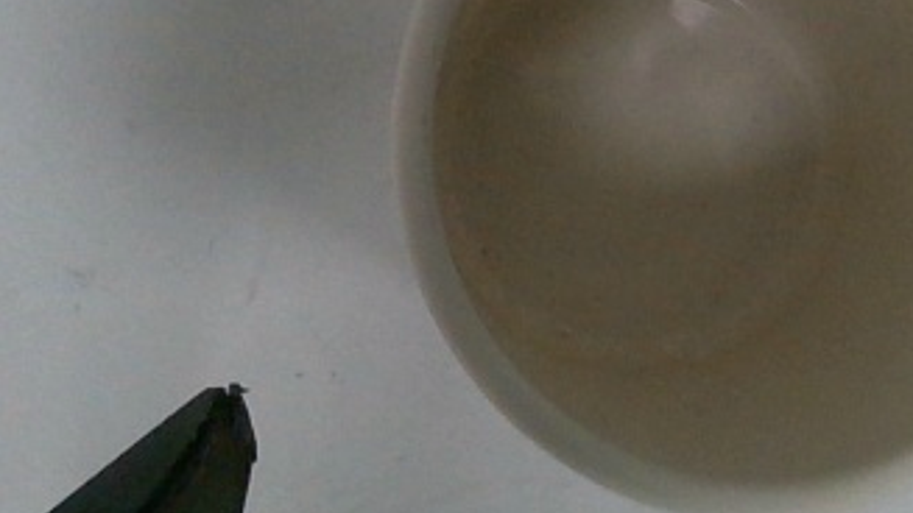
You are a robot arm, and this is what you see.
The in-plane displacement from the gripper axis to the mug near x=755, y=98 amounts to 0.027 m right and 0.034 m down.
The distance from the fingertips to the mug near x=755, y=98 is 0.127 m.
